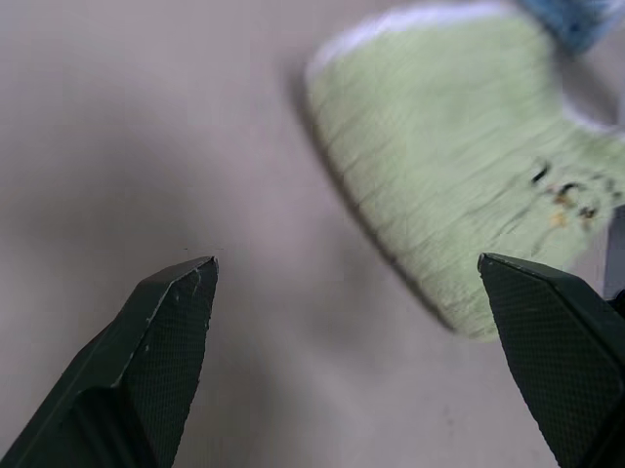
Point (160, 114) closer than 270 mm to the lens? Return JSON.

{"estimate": true}

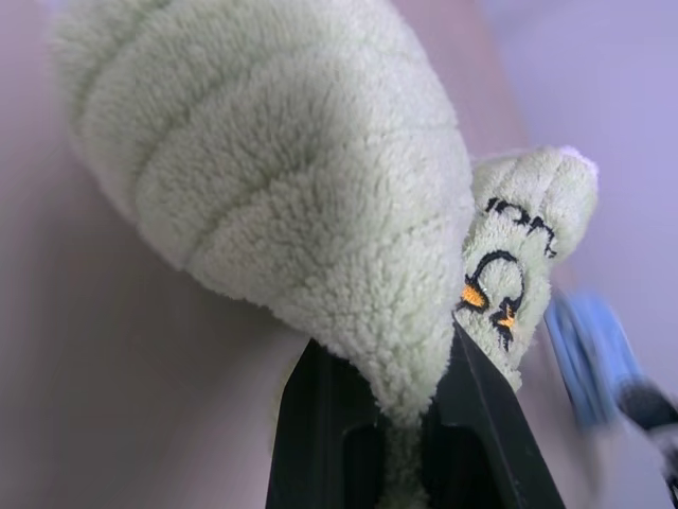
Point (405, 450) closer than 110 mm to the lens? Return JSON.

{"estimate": true}

